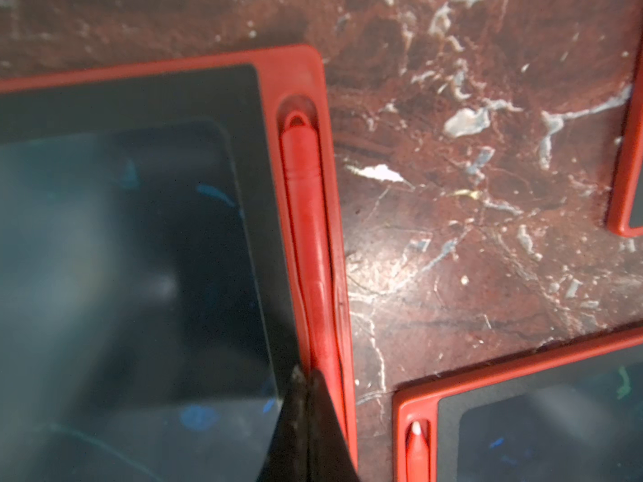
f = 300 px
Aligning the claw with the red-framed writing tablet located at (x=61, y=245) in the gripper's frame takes 2.4 inches left and 1.8 inches up.
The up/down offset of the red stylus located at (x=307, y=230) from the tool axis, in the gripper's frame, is 1.8 inches up.
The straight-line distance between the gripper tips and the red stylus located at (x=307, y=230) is 1.9 inches.
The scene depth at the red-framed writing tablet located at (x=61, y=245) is 3.0 inches.
